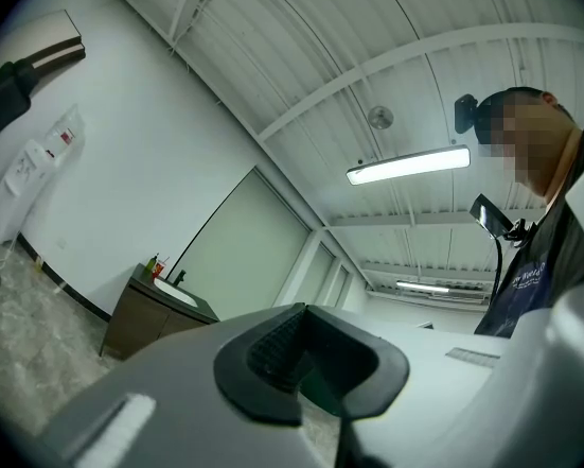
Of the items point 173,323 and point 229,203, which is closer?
point 173,323

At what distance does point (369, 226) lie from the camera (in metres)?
2.27

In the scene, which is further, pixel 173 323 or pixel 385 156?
pixel 385 156

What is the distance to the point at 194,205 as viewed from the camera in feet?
5.08

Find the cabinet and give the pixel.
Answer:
(141,315)

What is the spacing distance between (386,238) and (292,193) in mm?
1799

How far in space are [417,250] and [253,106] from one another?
3385mm

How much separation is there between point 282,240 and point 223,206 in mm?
1034

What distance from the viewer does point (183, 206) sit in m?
1.48

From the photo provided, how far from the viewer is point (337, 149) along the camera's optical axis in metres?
1.68

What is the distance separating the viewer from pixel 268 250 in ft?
7.66

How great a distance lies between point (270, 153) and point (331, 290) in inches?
105.77

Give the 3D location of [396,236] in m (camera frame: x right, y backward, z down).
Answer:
(1.745, -2.368, 0.045)

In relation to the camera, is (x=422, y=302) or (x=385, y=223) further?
(x=422, y=302)

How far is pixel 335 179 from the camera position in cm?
208.9

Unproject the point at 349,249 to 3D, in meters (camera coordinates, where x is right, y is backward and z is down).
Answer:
(1.204, -3.254, 0.342)

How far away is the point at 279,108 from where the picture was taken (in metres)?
1.56

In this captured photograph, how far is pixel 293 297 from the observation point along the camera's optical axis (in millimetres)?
2456
